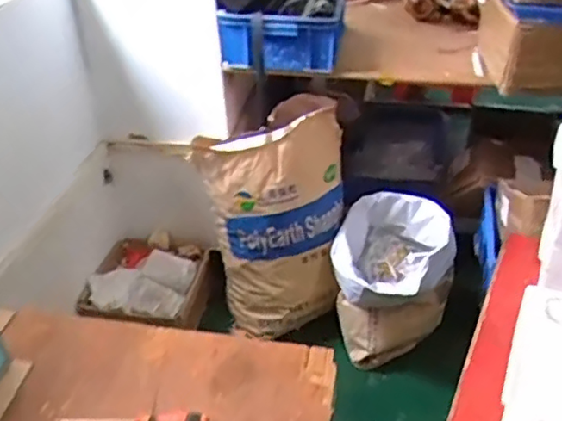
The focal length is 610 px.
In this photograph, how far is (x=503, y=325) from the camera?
0.979 m

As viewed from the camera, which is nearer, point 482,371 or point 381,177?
point 482,371

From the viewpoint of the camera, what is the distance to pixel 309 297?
5.596ft

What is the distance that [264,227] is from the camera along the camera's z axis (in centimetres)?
156.7

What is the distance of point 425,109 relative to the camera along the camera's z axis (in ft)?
7.591

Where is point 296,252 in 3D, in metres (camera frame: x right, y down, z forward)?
(0.040, 0.114, 1.652)

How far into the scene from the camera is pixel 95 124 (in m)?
1.717

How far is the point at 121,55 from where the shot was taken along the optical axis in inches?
63.48

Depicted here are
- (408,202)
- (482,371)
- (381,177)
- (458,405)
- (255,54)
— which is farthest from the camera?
(381,177)

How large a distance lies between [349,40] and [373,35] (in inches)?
7.71

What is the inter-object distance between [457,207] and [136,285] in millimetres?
1109

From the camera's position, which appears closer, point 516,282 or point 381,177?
point 516,282

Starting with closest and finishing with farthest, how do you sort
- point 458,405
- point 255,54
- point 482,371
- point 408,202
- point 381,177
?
1. point 458,405
2. point 482,371
3. point 255,54
4. point 408,202
5. point 381,177

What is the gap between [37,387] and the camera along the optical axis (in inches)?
37.10

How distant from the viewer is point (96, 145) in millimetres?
1751

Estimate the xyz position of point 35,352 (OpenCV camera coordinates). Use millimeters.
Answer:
(-391, 227, 976)

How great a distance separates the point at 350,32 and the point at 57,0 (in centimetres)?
106.3

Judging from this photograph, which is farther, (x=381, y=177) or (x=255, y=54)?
(x=381, y=177)

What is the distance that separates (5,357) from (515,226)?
1203 mm

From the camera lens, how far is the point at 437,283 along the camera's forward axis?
1731 mm

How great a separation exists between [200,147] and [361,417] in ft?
2.625

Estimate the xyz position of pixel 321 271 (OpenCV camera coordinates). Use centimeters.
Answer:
(10.7, 16.4, 164.6)

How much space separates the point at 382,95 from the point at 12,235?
4.496ft
